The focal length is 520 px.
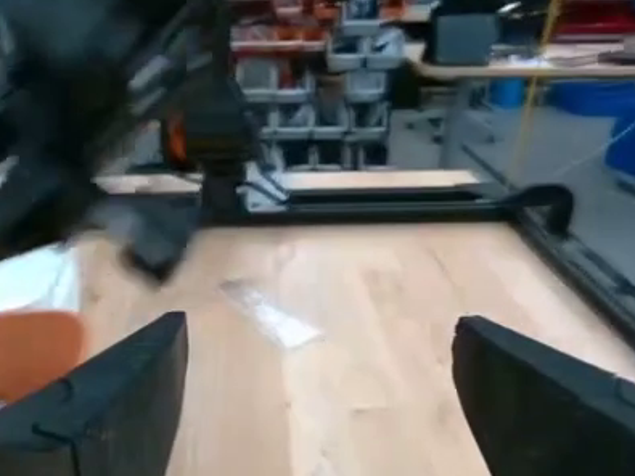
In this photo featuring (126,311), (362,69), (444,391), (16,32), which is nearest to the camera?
(16,32)

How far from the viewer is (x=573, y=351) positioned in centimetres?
47.1

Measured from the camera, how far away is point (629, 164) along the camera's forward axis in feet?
10.413

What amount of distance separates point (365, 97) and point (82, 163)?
207.1cm

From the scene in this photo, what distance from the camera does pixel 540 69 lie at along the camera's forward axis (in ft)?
7.016

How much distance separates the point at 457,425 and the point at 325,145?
197.8 centimetres

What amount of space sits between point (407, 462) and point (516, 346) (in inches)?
11.83

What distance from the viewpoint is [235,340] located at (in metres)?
0.458

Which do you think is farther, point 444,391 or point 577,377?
point 444,391

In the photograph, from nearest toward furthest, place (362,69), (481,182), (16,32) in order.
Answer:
1. (16,32)
2. (481,182)
3. (362,69)

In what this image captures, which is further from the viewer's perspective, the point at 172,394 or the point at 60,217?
the point at 60,217

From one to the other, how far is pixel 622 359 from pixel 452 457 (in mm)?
201

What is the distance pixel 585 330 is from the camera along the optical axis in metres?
0.500

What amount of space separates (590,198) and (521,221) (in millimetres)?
2636

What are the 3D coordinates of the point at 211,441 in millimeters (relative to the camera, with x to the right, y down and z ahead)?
(-76, 145, 361)

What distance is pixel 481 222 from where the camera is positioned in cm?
69.1

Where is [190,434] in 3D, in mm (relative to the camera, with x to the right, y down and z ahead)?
(-92, 142, 364)

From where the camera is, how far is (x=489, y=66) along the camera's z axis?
2.131 m

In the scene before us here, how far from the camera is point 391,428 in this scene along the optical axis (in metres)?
0.382

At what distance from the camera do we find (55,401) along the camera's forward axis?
0.063 metres

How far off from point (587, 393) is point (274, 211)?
0.590m

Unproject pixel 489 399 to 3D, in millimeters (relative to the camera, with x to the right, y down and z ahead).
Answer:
(29, 28, 93)

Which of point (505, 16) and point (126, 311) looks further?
point (505, 16)
